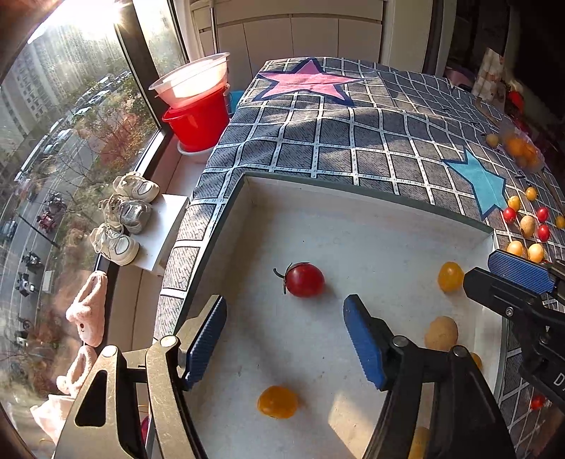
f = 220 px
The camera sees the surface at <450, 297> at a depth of 5in.
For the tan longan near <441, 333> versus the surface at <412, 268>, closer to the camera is the tan longan near <441, 333>.
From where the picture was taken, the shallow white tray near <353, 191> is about 6in away.
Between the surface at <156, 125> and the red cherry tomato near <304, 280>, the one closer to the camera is the red cherry tomato near <304, 280>.
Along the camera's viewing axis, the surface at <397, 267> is 6in out.
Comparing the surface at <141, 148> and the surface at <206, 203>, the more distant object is the surface at <141, 148>.
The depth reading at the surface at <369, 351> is 3in.
